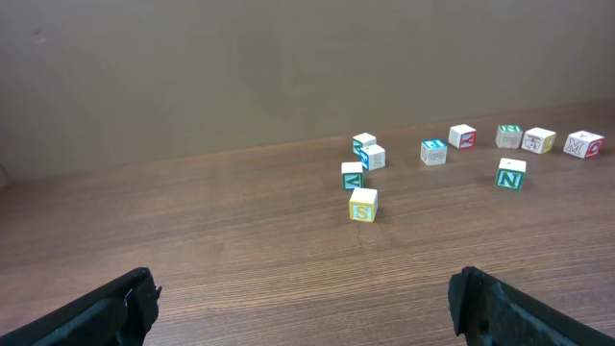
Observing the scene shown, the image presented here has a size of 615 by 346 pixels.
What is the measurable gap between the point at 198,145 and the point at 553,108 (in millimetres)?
724

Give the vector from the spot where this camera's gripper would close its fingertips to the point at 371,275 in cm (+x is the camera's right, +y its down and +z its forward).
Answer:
(6.5, 6.9, 22.0)

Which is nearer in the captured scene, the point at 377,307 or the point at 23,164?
the point at 377,307

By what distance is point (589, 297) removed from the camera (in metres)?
0.27

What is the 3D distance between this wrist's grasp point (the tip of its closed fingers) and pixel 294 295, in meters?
0.23

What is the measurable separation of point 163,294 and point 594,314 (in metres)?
0.39

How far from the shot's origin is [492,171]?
455 mm

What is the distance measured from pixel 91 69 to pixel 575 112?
0.90m

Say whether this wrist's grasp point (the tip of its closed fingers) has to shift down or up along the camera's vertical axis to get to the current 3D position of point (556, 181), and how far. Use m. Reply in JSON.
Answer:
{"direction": "up", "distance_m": 0.024}

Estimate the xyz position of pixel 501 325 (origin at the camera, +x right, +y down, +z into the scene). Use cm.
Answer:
(4.7, 3.7, 7.6)

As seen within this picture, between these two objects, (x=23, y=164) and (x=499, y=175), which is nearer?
(x=499, y=175)

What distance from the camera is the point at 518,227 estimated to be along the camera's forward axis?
0.35 metres

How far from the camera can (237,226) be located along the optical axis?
0.41 metres

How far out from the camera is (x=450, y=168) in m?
0.47

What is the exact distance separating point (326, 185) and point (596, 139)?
0.40 m

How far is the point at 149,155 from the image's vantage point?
62.0 centimetres

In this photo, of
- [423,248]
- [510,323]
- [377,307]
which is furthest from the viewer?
[423,248]

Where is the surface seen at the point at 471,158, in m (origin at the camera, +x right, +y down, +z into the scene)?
(0.260, -0.025, 0.495)

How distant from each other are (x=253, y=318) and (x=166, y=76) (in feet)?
1.48

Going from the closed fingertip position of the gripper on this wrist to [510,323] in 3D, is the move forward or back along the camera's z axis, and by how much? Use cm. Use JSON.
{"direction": "back", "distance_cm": 2.3}

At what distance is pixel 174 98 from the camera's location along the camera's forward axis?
570mm

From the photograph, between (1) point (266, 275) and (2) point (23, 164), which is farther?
(2) point (23, 164)

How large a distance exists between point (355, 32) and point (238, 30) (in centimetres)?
20.1

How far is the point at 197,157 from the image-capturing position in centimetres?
61.6

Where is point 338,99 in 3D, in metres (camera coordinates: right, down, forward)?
(0.058, -0.143, 0.600)

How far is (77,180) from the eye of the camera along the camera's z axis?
0.58 m

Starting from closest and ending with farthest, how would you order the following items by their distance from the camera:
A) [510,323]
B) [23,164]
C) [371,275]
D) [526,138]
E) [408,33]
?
[510,323] → [371,275] → [526,138] → [408,33] → [23,164]
